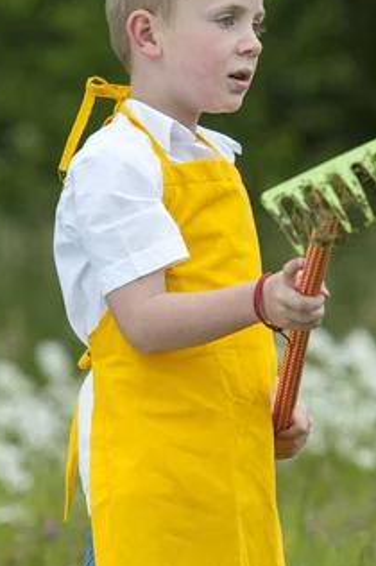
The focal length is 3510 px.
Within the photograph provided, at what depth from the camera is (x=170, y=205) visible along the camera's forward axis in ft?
19.6

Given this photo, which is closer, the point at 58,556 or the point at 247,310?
the point at 247,310

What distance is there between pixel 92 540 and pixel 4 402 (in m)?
9.12

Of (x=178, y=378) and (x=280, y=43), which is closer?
(x=178, y=378)

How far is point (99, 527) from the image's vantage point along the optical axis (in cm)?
592

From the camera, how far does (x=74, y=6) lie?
26.7 metres

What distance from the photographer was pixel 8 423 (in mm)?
14507

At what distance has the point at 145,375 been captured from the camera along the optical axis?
5918 millimetres

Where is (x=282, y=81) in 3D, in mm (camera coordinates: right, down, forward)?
(766, -1641, 28647)

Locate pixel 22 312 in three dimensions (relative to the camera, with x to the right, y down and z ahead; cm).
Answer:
(-97, 17, 2054)

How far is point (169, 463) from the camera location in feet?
19.4

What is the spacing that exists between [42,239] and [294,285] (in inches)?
670

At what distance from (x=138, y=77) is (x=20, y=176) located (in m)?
21.1

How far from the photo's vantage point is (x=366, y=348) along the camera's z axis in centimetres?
1471

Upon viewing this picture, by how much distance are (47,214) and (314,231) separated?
764 inches

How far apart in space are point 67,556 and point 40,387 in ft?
28.4

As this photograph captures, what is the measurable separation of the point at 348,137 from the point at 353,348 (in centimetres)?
1704

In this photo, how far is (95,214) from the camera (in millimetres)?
5811

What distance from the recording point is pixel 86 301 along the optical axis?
6.09m

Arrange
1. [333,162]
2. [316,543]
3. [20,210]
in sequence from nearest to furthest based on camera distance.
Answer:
[333,162], [316,543], [20,210]

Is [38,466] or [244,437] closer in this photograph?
[244,437]

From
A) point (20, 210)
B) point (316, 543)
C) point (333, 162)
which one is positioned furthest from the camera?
point (20, 210)

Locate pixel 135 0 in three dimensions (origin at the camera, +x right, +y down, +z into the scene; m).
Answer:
(-0.09, -0.49, 6.11)
